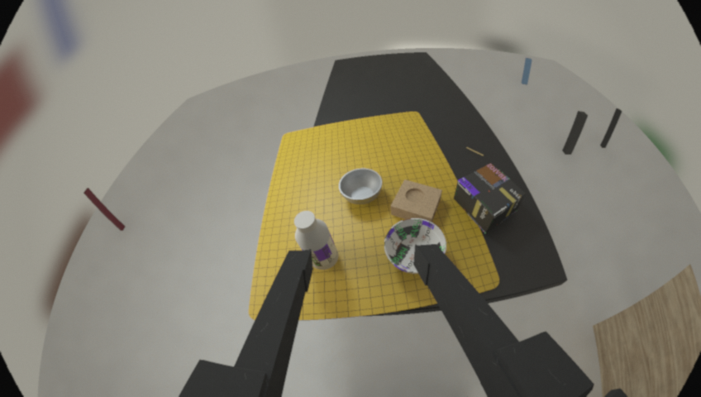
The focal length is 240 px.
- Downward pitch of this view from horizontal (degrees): 48 deg
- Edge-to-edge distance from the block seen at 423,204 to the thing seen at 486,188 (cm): 2.6 centimetres
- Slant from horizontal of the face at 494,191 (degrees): 0 deg
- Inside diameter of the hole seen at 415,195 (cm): 3.6 centimetres
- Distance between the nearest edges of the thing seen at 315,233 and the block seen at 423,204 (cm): 12.1 centimetres
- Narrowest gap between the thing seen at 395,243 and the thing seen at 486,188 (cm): 8.8 centimetres
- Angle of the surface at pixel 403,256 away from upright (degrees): 90 deg
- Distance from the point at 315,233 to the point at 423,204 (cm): 20.4 centimetres
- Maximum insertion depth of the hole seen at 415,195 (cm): 0.6 centimetres
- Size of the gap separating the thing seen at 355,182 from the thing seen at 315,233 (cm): 8.4 centimetres
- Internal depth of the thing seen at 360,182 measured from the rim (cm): 3.4 centimetres
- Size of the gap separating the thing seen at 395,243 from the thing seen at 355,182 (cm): 7.7 centimetres
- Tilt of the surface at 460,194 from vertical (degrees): 0 deg
